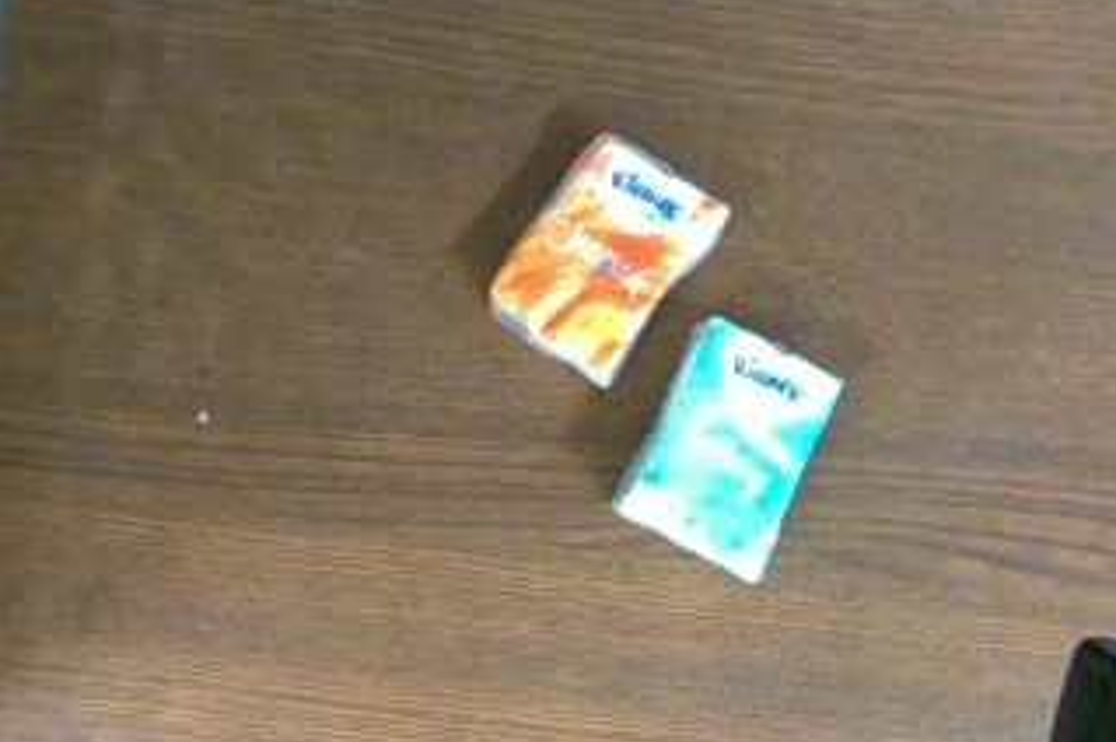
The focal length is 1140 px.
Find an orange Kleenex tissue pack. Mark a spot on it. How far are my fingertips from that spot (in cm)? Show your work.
Where the fingertips would meet: at (492, 714), depth ≈ 9.5 cm
Orange Kleenex tissue pack: at (627, 225), depth ≈ 39.9 cm
Forward = object depth − fingertip depth = 39.9 − 9.5 = 30.4 cm
Right of the fingertips ≈ 4.4 cm
Down from the fingertips ≈ -6.4 cm
Straight-line distance = √(forward² + right² + down²) = √(30.4² + 4.4² + (-6.4)²) = 31.4 cm
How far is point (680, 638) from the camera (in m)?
0.396
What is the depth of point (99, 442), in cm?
40.4
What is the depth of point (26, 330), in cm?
41.1
